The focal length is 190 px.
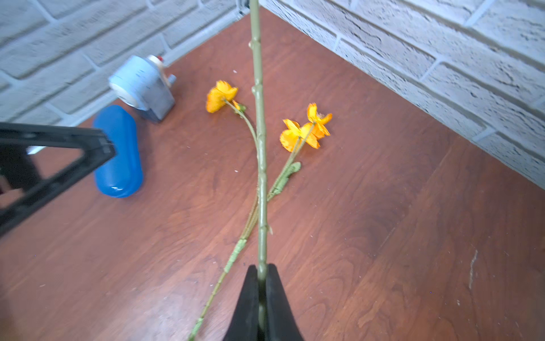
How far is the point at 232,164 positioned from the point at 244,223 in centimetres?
9.5

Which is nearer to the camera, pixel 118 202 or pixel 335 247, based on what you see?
pixel 335 247

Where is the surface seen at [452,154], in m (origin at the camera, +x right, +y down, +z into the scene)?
(0.328, -0.019, 0.326)

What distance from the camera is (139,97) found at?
307 millimetres

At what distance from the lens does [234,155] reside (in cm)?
33.7

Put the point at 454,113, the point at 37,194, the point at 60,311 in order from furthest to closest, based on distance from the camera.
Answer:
the point at 454,113 > the point at 60,311 > the point at 37,194

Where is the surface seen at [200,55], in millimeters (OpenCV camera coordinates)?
(-138, -235, 436)

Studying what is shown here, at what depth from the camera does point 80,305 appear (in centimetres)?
26.1

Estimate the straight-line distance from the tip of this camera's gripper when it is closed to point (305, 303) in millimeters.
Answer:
207

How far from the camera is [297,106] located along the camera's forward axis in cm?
37.3

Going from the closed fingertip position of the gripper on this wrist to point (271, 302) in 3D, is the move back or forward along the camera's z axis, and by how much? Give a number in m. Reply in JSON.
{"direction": "back", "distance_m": 0.027}

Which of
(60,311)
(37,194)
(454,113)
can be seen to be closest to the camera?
(37,194)

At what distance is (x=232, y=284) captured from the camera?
0.263 meters

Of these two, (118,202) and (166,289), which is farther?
(118,202)

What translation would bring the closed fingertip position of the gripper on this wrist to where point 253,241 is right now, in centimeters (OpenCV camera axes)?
(-1.0, 5.4, 18.9)

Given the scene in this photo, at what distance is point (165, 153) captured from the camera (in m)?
0.343

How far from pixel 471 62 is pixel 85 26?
66.1 centimetres

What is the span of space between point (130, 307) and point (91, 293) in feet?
0.200

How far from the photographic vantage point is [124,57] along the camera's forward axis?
0.431 meters

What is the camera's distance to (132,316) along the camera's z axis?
0.832ft

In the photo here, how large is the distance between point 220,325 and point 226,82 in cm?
36.3

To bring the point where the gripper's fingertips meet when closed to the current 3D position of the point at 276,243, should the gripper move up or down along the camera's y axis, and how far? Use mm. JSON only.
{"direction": "down", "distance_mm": 56}

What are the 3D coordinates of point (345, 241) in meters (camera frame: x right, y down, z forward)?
(0.124, 0.103, 0.280)

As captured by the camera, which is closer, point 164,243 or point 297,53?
point 164,243

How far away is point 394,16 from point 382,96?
0.403 ft

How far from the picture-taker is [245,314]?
6.4 centimetres

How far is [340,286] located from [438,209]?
0.626 ft
